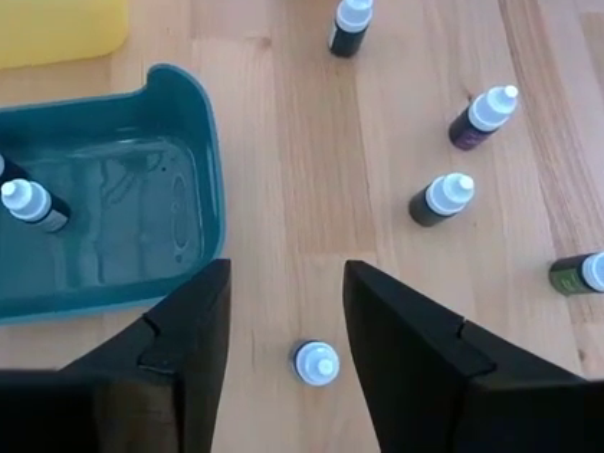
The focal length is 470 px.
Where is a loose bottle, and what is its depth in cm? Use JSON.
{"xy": [315, 364], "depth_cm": 18.8}
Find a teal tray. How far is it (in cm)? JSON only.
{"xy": [124, 209], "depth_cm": 24.7}
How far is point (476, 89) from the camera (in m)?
0.268
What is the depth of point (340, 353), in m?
0.229
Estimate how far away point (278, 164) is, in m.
0.256
